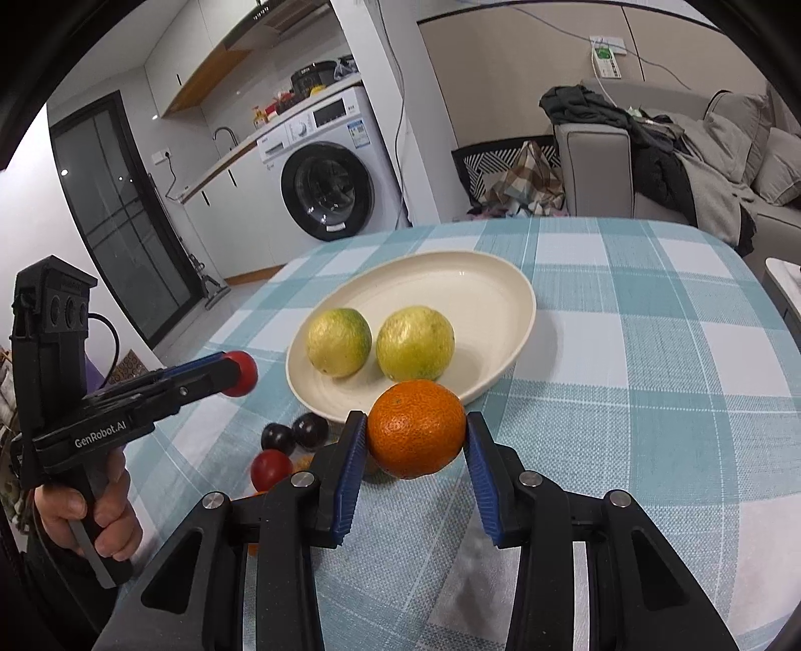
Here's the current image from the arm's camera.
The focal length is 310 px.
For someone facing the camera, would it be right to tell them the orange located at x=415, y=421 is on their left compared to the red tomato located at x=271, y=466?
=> Yes
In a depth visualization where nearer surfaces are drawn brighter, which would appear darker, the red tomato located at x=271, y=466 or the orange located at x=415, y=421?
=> The red tomato
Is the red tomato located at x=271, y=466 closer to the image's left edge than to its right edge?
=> Yes
